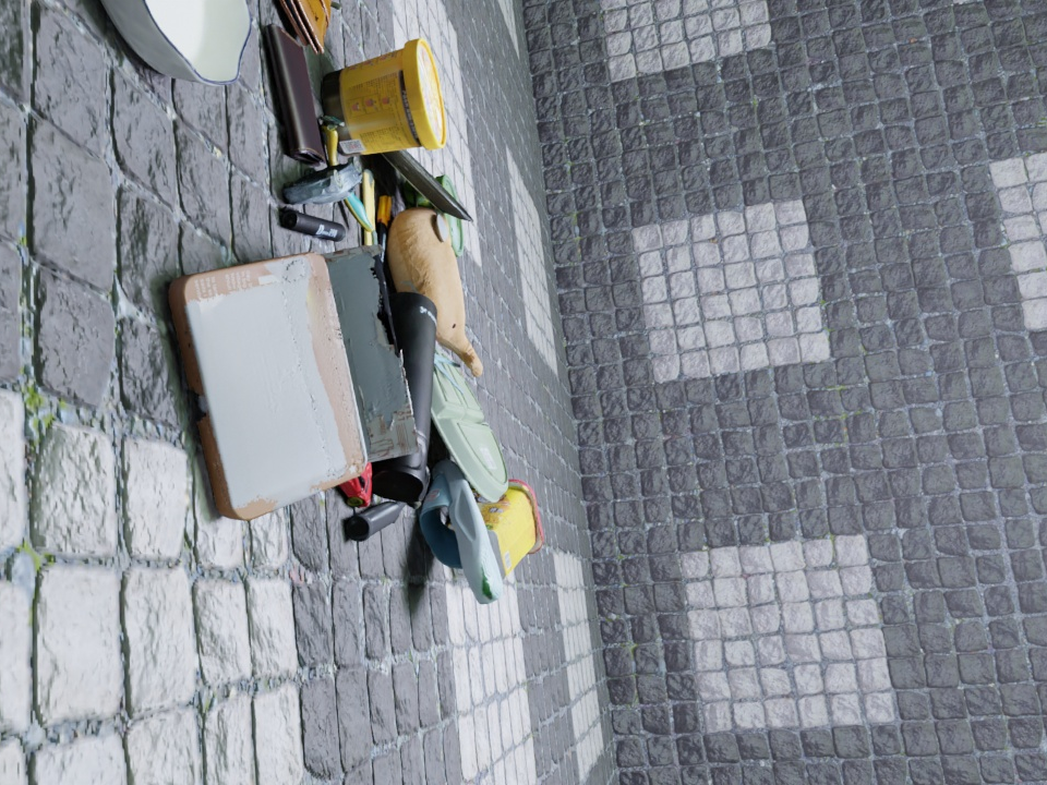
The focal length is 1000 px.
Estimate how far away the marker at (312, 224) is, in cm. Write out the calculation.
Opposite edges: (278, 215), (345, 236)
True span across the view ≈ 6.8 cm
Span in pixels = √((345 − 278)² + (236 − 215)²) = 70 px
Distance from the camera = focal length × true span / span in pixels = 1000 × 6.8 / 70 = 97.1 cm
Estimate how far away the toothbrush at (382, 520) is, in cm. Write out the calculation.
Opposite edges: (346, 538), (405, 503)
True span across the view ≈ 7.2 cm
Span in pixels = √((405 − 346)² + (538 − 503)²) = 69 px
Distance from the camera = focal length × true span / span in pixels = 1000 × 7.2 / 69 = 104.3 cm
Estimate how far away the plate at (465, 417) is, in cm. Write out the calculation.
Opposite edges: (434, 357), (503, 495)
True span across the view ≈ 20.2 cm
Span in pixels = √((503 − 434)² + (495 − 357)²) = 154 px
Distance from the camera = focal length × true span / span in pixels = 1000 × 20.2 / 154 = 131.2 cm
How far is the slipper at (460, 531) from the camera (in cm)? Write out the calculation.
Opposite edges: (433, 469), (492, 602)
True span across the view ≈ 17.6 cm
Span in pixels = √((492 − 433)² + (602 − 469)²) = 145 px
Distance from the camera = focal length × true span / span in pixels = 1000 × 17.6 / 145 = 121.4 cm
